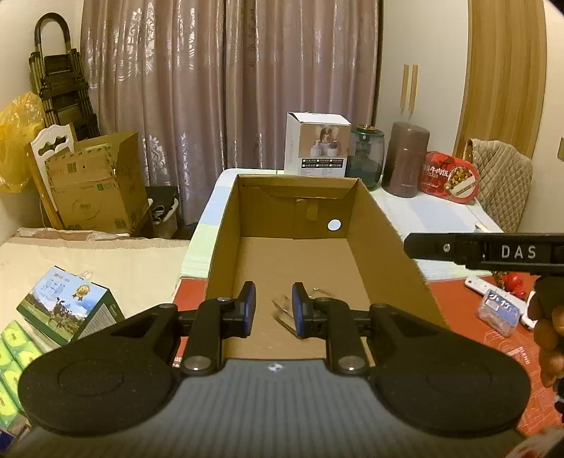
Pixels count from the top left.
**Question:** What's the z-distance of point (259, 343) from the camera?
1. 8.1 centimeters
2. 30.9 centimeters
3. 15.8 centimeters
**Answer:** 2.

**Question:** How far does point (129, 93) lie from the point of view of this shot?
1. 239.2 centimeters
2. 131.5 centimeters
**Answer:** 2.

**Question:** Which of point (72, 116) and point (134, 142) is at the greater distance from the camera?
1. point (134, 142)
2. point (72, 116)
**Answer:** 2.

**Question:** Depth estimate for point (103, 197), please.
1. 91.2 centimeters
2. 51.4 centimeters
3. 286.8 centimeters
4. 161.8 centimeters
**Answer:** 1.

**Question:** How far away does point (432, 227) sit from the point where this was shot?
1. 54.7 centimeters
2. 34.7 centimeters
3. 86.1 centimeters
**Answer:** 1.

